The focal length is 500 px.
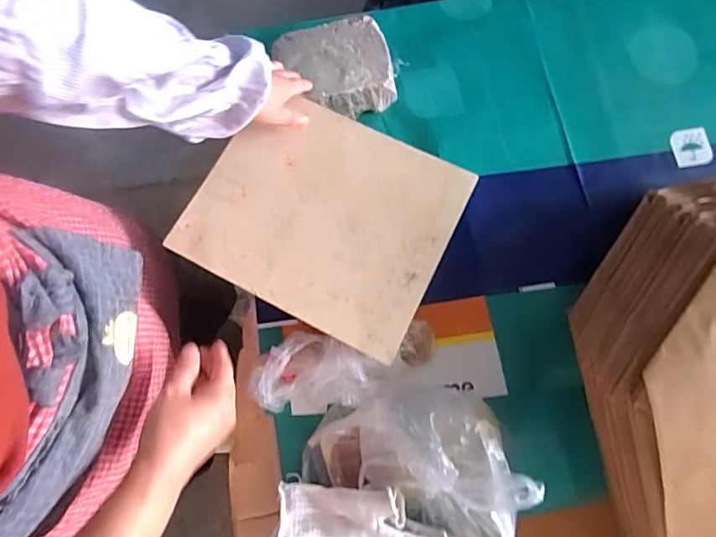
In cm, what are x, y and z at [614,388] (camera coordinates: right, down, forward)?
(25.1, 11.5, 52.5)

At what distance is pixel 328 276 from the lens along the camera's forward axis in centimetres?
54.6

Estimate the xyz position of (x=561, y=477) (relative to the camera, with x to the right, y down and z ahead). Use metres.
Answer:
(0.218, 0.224, 0.583)

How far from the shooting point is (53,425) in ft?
1.133

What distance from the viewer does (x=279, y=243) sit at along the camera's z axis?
554mm

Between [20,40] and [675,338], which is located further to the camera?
[675,338]

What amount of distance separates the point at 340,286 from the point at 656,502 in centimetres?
35.3

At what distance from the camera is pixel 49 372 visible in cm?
33.1

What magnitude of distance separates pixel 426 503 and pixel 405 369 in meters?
0.133

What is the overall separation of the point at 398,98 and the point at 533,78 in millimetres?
191

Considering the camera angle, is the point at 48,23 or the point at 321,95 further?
the point at 321,95

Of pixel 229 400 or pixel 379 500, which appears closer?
pixel 229 400

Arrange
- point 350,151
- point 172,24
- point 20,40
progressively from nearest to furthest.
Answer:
1. point 20,40
2. point 172,24
3. point 350,151

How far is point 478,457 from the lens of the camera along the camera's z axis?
1.707ft

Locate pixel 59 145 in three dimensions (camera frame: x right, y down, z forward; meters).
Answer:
(-0.783, -0.324, 1.232)

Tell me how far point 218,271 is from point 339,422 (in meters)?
0.211

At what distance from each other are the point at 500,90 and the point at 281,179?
1.159 ft

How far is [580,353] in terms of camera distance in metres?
0.576

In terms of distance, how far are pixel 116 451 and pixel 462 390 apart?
36.9 cm

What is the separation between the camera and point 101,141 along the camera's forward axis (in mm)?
1256

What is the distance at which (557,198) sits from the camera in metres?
0.666

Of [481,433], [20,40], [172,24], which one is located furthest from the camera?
[481,433]

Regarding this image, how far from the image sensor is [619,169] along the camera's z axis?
0.683 m
